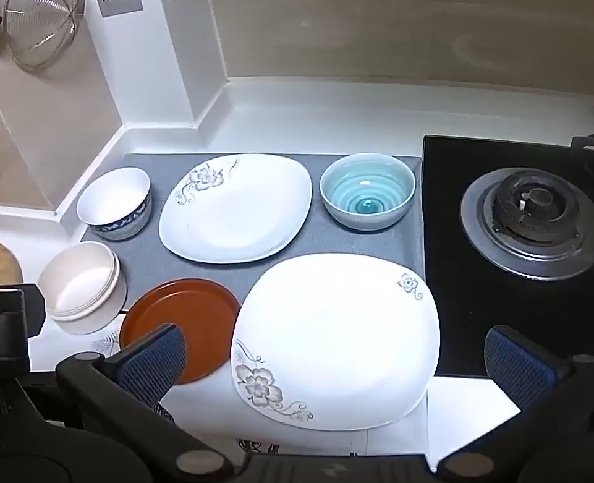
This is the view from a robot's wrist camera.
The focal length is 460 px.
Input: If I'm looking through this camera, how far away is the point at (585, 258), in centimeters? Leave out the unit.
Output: 50
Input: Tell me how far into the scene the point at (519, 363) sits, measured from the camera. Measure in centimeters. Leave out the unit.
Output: 11
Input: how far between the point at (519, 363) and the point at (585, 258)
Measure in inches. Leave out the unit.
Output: 20
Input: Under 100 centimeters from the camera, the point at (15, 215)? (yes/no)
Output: yes
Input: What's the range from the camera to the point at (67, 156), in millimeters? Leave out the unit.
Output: 640
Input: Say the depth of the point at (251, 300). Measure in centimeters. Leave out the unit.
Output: 51
